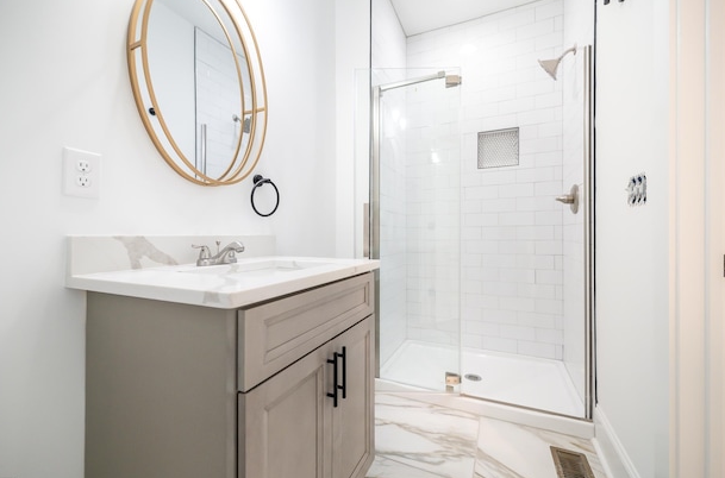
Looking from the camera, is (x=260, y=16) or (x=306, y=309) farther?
(x=260, y=16)

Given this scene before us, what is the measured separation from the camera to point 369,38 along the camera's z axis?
210 centimetres

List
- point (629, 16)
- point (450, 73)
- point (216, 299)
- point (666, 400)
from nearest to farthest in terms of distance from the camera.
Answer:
point (216, 299), point (666, 400), point (629, 16), point (450, 73)

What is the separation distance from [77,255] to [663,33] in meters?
1.62

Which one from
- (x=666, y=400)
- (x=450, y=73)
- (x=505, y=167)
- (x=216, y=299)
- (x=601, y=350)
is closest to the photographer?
(x=216, y=299)

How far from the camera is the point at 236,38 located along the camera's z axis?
4.40 feet

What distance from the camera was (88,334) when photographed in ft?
2.80

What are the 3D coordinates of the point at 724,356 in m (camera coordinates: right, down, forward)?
(0.86, 0.28, 0.76)

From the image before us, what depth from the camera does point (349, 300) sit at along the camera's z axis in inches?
42.4

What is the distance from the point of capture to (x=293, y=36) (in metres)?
1.73

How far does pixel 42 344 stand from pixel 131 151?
0.56 metres

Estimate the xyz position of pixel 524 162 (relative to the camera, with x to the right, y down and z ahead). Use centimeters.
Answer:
(124, -59, 245)

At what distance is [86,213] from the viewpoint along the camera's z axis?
2.85 ft

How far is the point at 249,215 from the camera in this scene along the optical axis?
144cm

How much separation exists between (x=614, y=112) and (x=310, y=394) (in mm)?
1538

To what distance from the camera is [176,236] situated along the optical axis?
1.08 metres

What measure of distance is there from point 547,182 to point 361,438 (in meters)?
2.16

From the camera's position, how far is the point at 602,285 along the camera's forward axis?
1464 mm

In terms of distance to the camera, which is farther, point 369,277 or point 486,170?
point 486,170

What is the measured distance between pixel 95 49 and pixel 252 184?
0.68 metres

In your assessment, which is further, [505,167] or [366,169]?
[505,167]

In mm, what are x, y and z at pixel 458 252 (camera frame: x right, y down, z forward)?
(629, 89, 2094)

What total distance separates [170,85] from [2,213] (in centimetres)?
60
